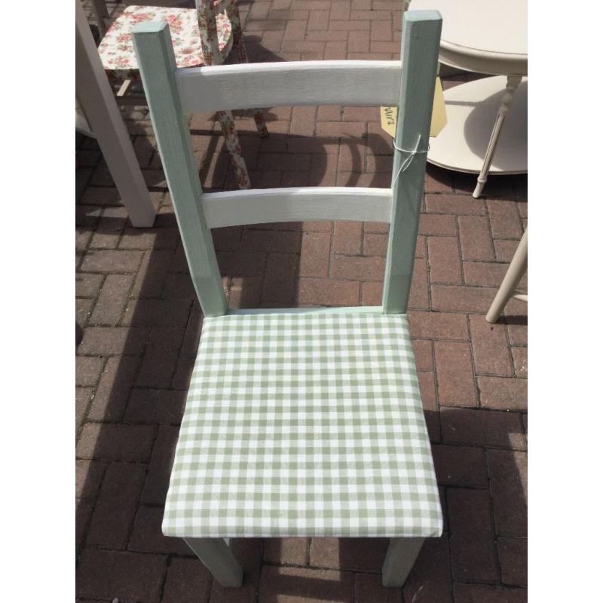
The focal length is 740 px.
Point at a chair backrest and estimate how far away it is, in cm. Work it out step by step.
Location: (289, 92)
Edges: (157, 144), (426, 146)
Size in the image = sqrt((426 - 157)^2 + (146 - 144)^2) = 269 px
Physical size: about 38.5 cm
Depth = focal length * physical size / size in the image = 740 * 38.5 / 269 = 105.9 cm
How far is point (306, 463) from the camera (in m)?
1.12
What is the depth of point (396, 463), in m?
1.11
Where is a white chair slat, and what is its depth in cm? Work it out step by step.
Location: (289, 84)
Edges: (178, 88), (399, 81)
Size in the image = sqrt((399 - 178)^2 + (88 - 81)^2) = 221 px
Physical size: about 31.0 cm
Depth = focal length * physical size / size in the image = 740 * 31.0 / 221 = 103.8 cm
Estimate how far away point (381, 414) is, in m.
1.17
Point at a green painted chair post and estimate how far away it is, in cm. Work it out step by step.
Location: (409, 142)
Edges: (396, 311), (423, 13)
Size in the image = sqrt((423 - 396)^2 + (311 - 13)^2) = 299 px
Physical size: about 43.2 cm
Depth = focal length * physical size / size in the image = 740 * 43.2 / 299 = 106.9 cm
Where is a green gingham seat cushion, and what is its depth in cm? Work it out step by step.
Location: (303, 430)
Edges: (176, 446), (423, 421)
Size in the image = sqrt((423 - 176)^2 + (446 - 421)^2) = 248 px
Physical size: about 38.4 cm
Depth = focal length * physical size / size in the image = 740 * 38.4 / 248 = 114.6 cm
